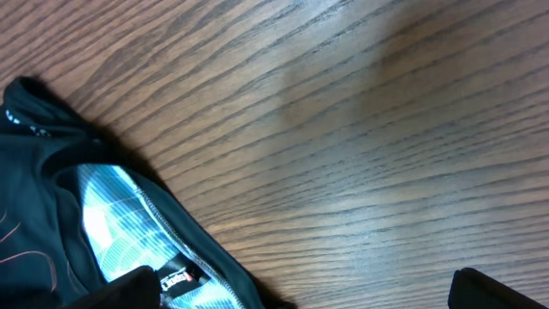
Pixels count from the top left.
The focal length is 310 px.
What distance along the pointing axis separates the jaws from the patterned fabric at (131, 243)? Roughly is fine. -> 4 inches.
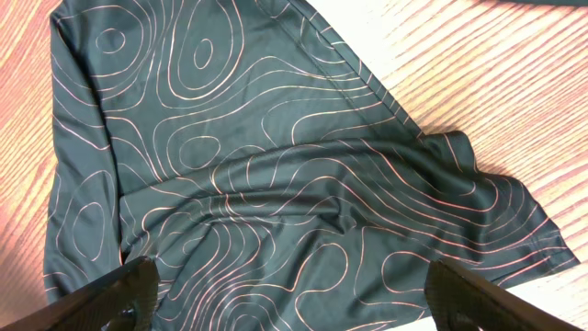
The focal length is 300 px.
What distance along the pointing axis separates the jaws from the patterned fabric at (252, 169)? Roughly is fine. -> 7 inches.
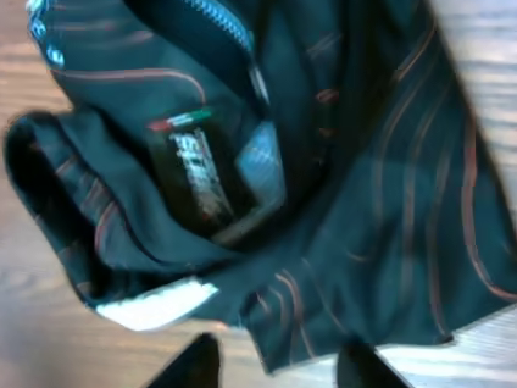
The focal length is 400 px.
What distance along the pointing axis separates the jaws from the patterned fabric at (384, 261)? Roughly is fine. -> 4 inches.
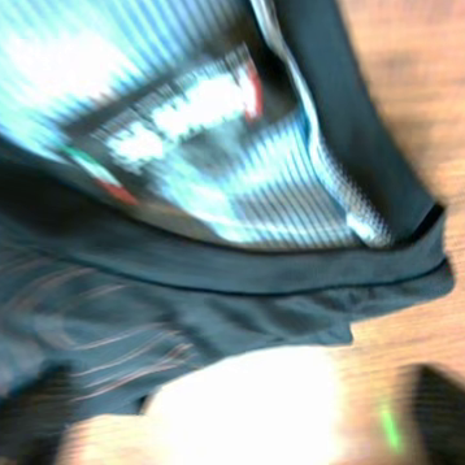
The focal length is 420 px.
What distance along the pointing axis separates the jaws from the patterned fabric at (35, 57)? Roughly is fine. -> 1 inch.
